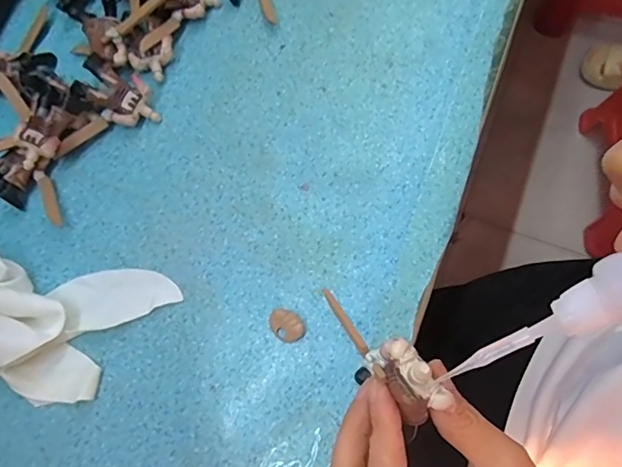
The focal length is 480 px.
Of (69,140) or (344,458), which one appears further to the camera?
(69,140)

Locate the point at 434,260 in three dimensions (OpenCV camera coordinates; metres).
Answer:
(0.087, 0.019, 0.328)

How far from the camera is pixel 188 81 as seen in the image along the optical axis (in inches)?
15.18

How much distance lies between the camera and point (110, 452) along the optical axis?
12.67 inches

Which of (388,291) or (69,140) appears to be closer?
(388,291)

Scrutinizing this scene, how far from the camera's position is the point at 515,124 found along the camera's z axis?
1073 mm

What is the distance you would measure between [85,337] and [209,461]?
0.122 m

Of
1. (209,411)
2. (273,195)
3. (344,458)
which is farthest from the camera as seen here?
(273,195)

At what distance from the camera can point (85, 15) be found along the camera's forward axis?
38.6 cm

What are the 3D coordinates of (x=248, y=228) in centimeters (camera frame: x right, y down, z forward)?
(-4.3, -0.3, 34.9)

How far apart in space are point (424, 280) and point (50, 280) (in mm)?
264

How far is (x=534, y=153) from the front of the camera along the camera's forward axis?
1075 mm

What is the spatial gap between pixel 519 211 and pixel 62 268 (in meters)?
0.954

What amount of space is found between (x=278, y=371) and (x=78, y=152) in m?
0.223

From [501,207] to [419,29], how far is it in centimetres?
76.9

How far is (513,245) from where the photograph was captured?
103.5cm

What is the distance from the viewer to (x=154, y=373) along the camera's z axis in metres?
0.331

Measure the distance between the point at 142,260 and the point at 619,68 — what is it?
1.109 metres

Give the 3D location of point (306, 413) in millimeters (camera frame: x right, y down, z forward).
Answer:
(-2, 117, 310)

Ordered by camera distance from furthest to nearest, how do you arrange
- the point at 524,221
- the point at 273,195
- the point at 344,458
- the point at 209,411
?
the point at 524,221 > the point at 273,195 > the point at 209,411 > the point at 344,458

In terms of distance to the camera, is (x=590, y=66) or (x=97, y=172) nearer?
(x=97, y=172)

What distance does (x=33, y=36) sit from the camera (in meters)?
0.405

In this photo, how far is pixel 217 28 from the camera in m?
0.394
